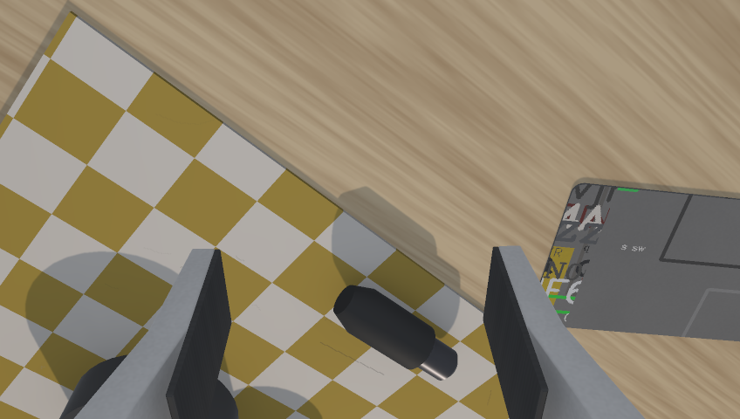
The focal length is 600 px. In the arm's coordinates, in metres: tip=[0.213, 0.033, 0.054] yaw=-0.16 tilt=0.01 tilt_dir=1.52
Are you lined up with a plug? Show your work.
Plug: pixel (393, 332)
Spot straight below the gripper: (356, 178)
Error right in the image ~ 0.010 m
Error up in the image ~ -0.044 m
Image right, in the arm's axes = (cos(yaw), sin(yaw)) = (cos(-0.16), sin(-0.16)) = (0.987, -0.159)
Image up, in the arm's axes = (-sin(yaw), cos(yaw)) = (0.159, 0.987)
Move = error right * image right + error up * image up = 0.010 * (0.987, -0.159) + (-0.044) * (0.159, 0.987) = (0.003, -0.045) m
New position = tip + move = (0.213, 0.033) + (0.003, -0.045) = (0.216, -0.012) m
Length of the move = sqrt(0.003**2 + (-0.045)**2) = 0.045 m
Lined up (within 0.02 m)? 0.045 >= 0.02, so no
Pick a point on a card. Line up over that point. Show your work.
Card: pixel (647, 263)
Spot straight below the gripper: (356, 178)
Error right in the image ~ 0.090 m
Error up in the image ~ -0.030 m
Image right, in the arm's axes = (cos(yaw), sin(yaw)) = (cos(-0.16), sin(-0.16)) = (0.987, -0.159)
Image up, in the arm's axes = (-sin(yaw), cos(yaw)) = (0.159, 0.987)
Move = error right * image right + error up * image up = 0.090 * (0.987, -0.159) + (-0.030) * (0.159, 0.987) = (0.084, -0.044) m
New position = tip + move = (0.213, 0.033) + (0.084, -0.044) = (0.297, -0.011) m
Length of the move = sqrt(0.084**2 + (-0.044)**2) = 0.095 m
Lined up before the move (within 0.02 m)? 0.095 >= 0.02, so no
